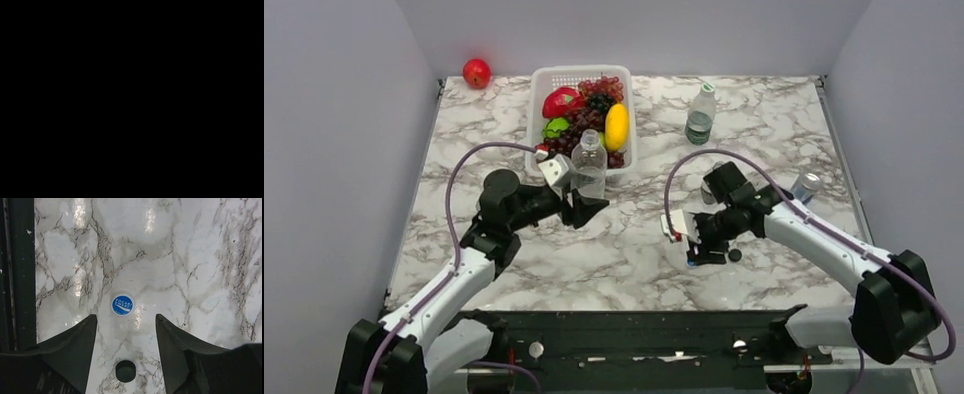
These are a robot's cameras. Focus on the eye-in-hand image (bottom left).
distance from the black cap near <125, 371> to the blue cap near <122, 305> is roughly 10.0 centimeters
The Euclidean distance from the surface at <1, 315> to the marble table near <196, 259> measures 26.0 centimeters.
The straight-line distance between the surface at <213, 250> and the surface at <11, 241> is 24.3 centimeters.
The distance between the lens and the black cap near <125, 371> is 22.6 centimeters.
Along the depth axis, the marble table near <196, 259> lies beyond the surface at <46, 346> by 12.1 centimeters.
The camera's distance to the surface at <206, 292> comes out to 21.2 centimeters.
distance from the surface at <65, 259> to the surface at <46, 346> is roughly 13.6 centimeters
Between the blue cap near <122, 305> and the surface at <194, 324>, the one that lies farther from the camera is the surface at <194, 324>.
